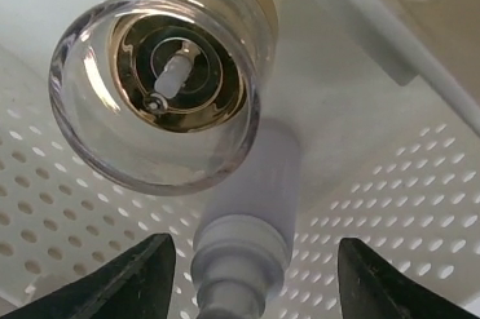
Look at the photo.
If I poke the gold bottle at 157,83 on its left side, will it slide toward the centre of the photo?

Yes.

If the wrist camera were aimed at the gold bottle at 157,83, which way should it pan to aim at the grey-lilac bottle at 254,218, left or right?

Right.

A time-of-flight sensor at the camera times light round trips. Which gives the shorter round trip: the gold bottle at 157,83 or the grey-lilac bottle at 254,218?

The gold bottle.

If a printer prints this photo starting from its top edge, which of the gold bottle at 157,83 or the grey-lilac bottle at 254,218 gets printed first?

The gold bottle.

